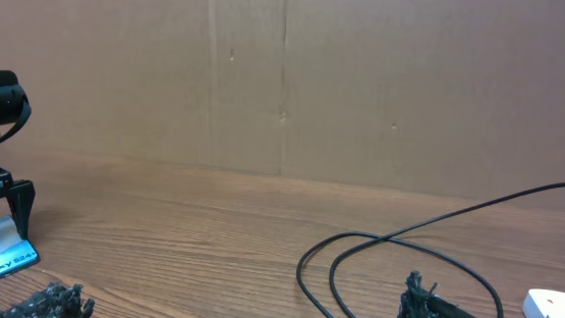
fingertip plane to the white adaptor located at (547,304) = 16.2 cm.
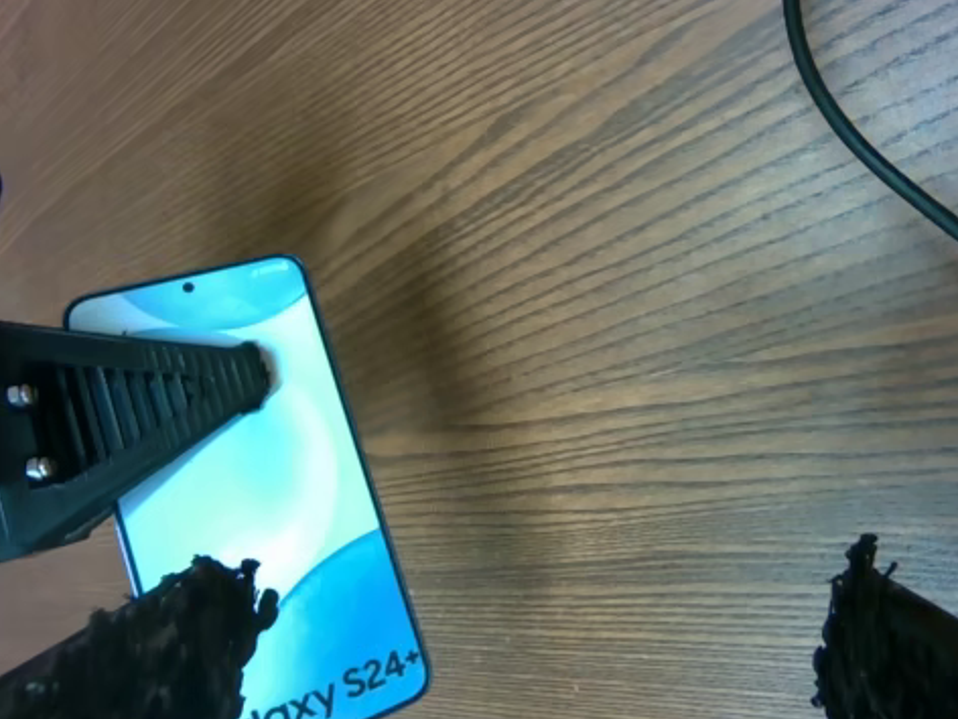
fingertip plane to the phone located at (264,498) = 10.1 cm.
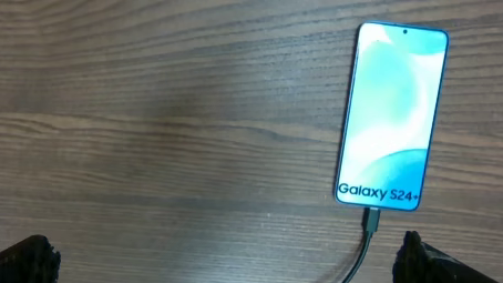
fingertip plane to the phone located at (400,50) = 23.0 cm.
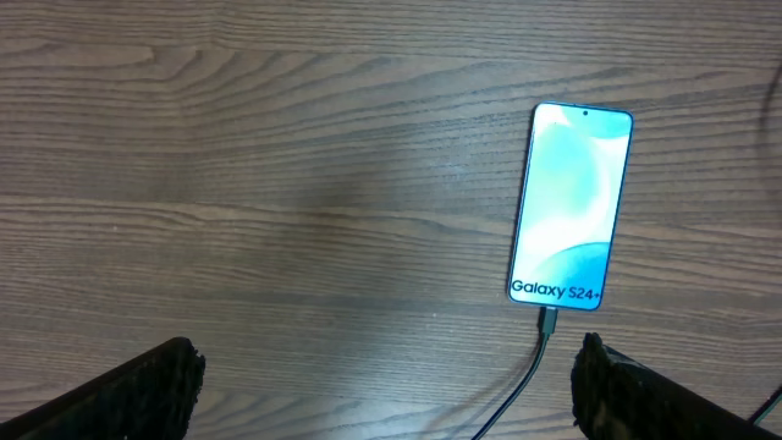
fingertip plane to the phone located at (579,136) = 23.0 cm.
